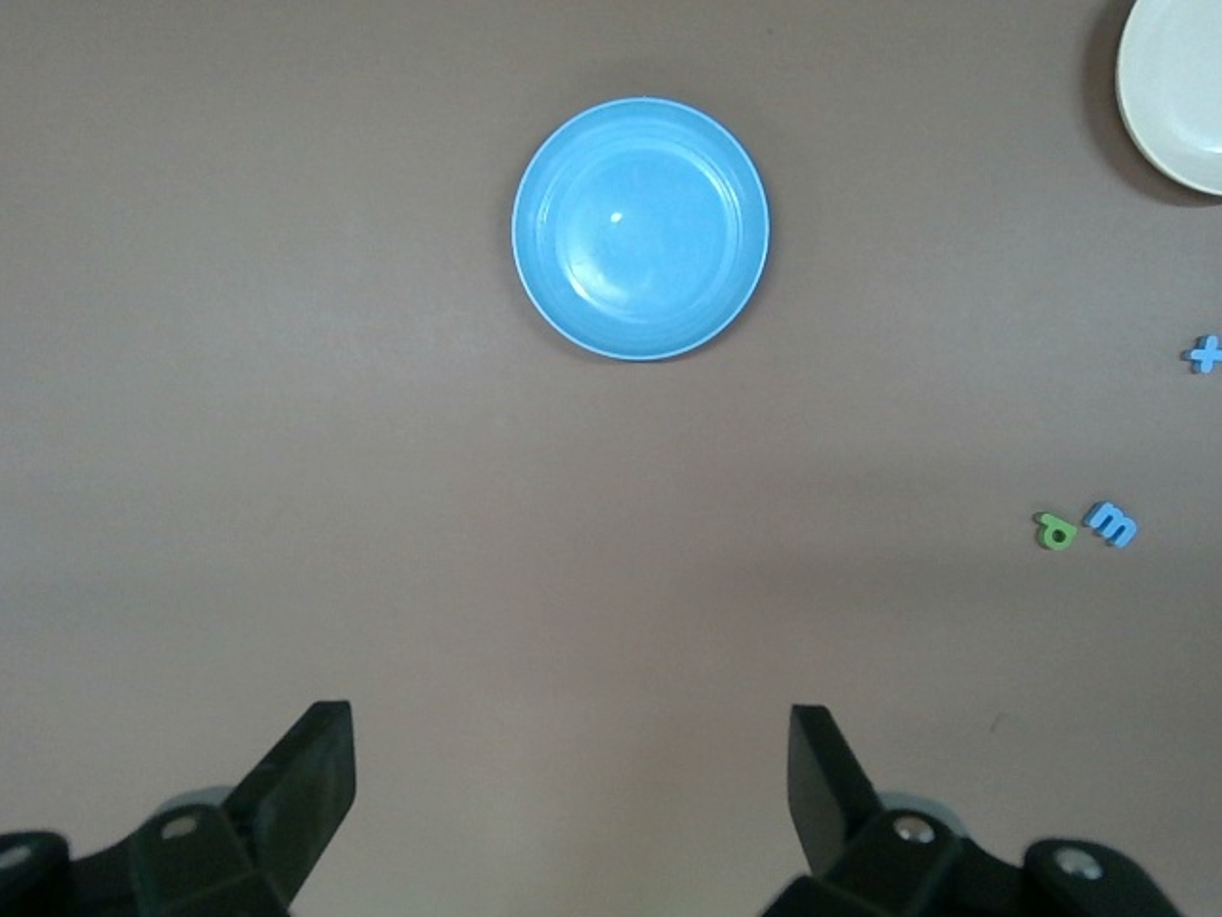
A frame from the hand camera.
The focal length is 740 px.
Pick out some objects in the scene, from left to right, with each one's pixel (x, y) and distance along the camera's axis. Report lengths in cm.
1. blue plate: [640, 226]; 58.9 cm
2. green letter: [1054, 533]; 61.3 cm
3. blue letter m: [1110, 522]; 60.9 cm

